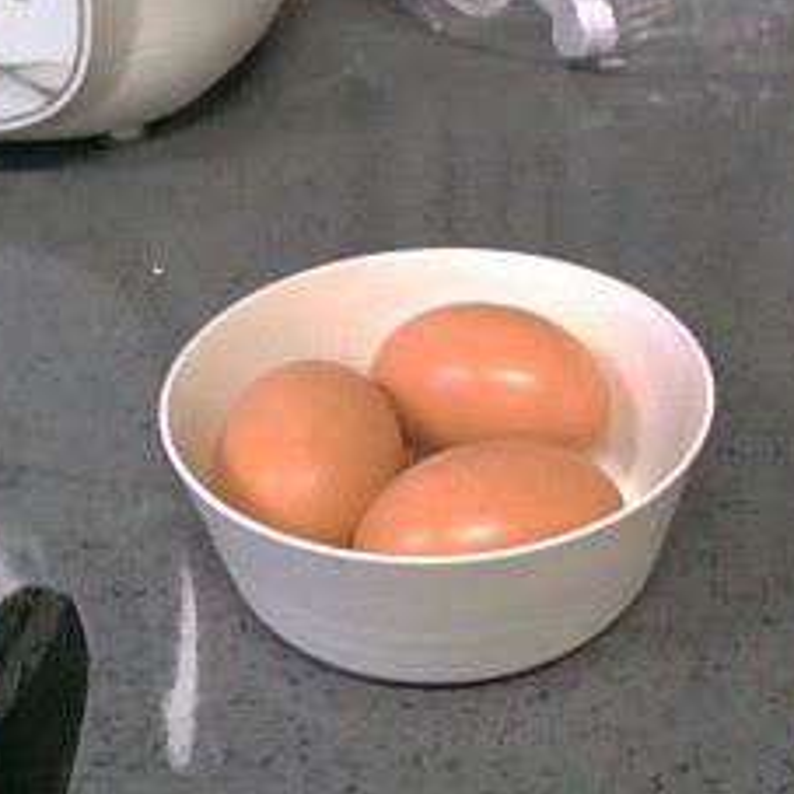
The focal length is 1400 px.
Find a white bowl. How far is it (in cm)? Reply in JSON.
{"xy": [379, 613], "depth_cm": 26.5}
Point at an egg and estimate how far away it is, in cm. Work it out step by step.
Position in the image: (494, 491)
Edge pixels: (364, 516), (605, 476)
Span in the image = √((605 - 364)² + (516 - 476)²) = 244 px
Real span ≈ 5.0 cm
Depth = focal length · real span / span in the image = 1400 · 5.0 / 244 = 28.7 cm
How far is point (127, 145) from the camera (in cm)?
52.9
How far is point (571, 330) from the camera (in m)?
0.342
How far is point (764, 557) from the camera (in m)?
0.322
